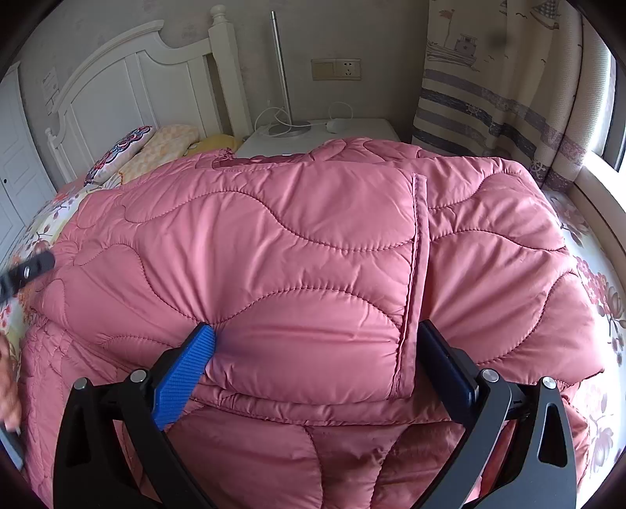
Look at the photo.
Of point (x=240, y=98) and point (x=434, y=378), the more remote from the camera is point (x=240, y=98).
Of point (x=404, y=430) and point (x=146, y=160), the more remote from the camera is point (x=146, y=160).
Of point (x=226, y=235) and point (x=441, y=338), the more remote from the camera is point (x=226, y=235).
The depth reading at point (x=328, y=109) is 78 cm.
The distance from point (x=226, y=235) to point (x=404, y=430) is 14 cm.
